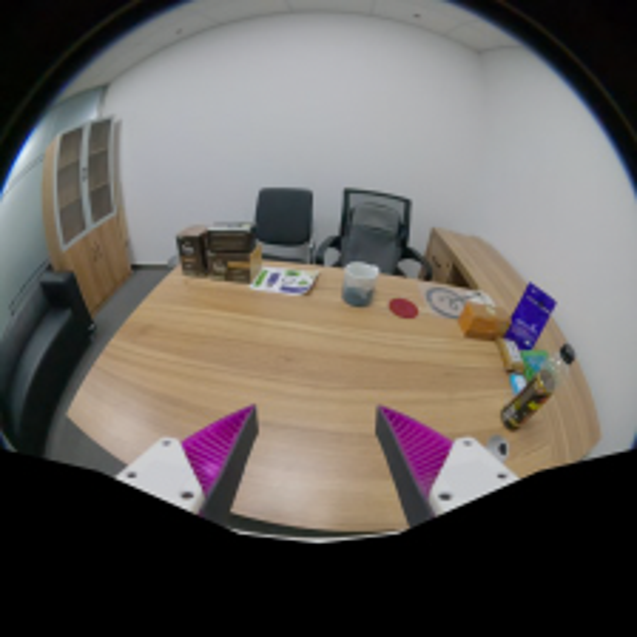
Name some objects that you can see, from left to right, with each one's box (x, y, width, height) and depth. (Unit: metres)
- brown cardboard box: [176, 225, 32, 51], 0.654 m
- brown cardboard box: [208, 245, 54, 39], 0.690 m
- brown cardboard box: [208, 222, 48, 31], 0.634 m
- black mesh office chair: [256, 188, 57, 74], 1.541 m
- black mesh office chair: [316, 188, 116, 94], 1.281 m
- red round coaster: [390, 299, 28, 19], 0.685 m
- wooden cabinet: [424, 228, 51, 59], 1.199 m
- orange box: [458, 301, 51, 40], 0.567 m

